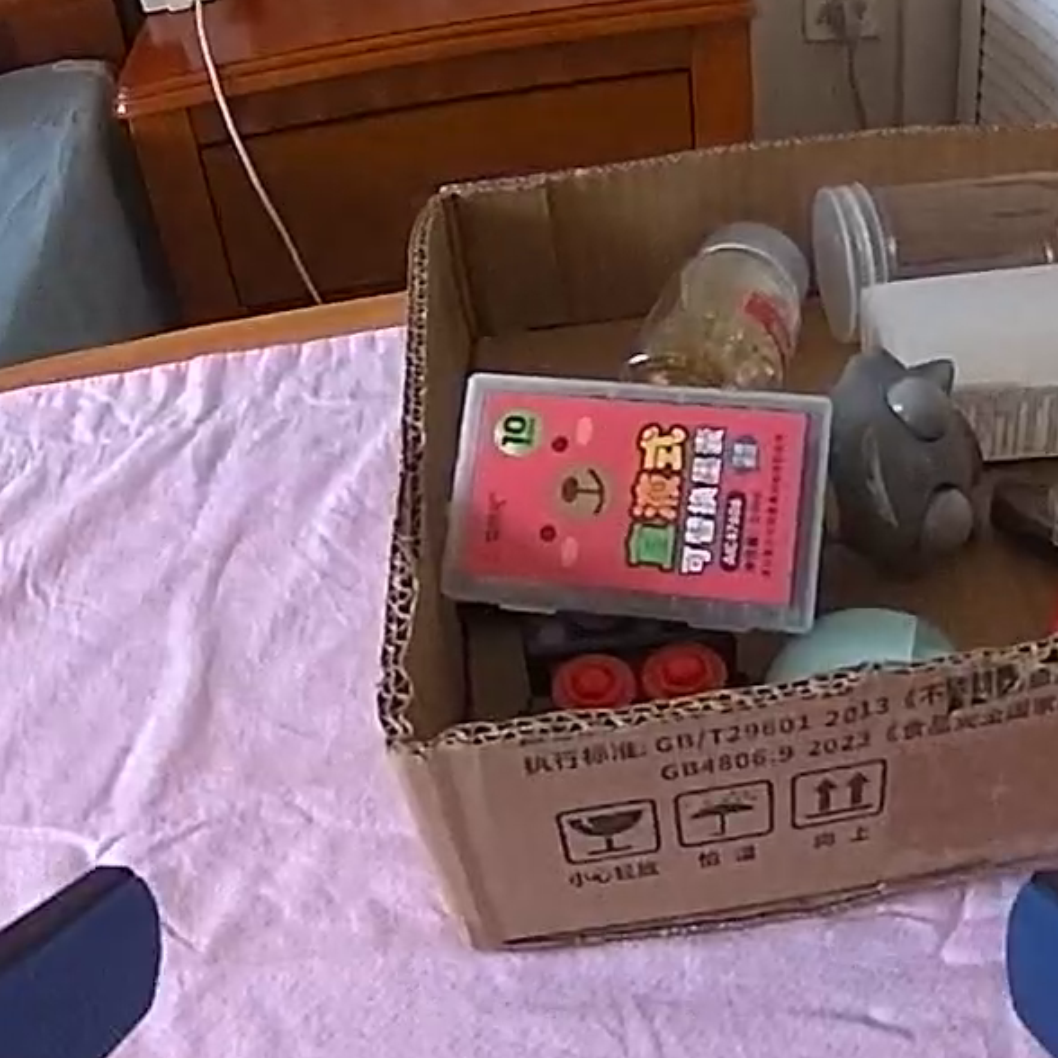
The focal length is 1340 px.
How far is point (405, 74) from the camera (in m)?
0.921
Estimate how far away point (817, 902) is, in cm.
29.7
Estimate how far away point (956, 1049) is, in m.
0.272
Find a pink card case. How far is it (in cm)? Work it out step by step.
Position in the image: (636, 493)
Opposite edges: (452, 485), (821, 519)
Size in pixels = √((821 − 452)² + (519 − 485)²) = 371 px
Actual size ≈ 8.7 cm
Distance from the camera = focal length × actual size ÷ size in pixels = 1340 × 8.7 ÷ 371 = 31.4 cm
